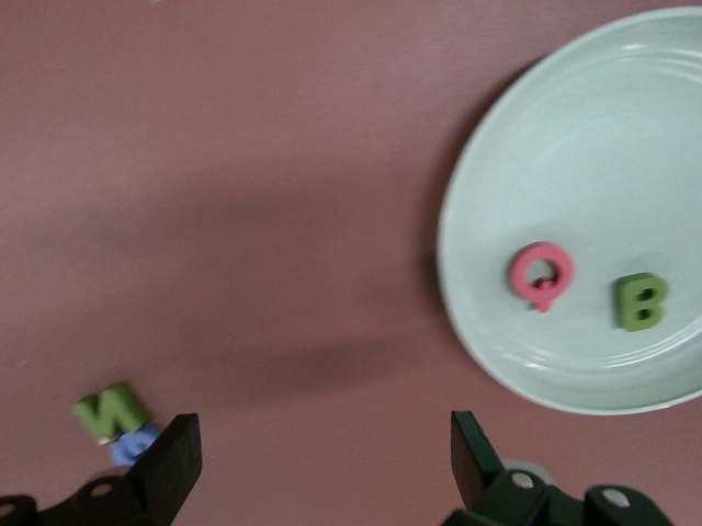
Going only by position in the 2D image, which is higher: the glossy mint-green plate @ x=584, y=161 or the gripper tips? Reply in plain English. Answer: The glossy mint-green plate @ x=584, y=161 is higher in the 2D image.
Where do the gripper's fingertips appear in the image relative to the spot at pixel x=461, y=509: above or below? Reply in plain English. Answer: In the image, the gripper's fingertips are above the spot at pixel x=461, y=509.
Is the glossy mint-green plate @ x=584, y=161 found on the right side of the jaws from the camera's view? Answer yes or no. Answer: Yes.
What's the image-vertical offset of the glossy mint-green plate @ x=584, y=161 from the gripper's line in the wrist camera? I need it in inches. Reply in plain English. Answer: I'd say 4.2 inches up.
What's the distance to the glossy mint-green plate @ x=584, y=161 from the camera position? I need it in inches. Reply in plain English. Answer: About 8.4 inches from the camera.
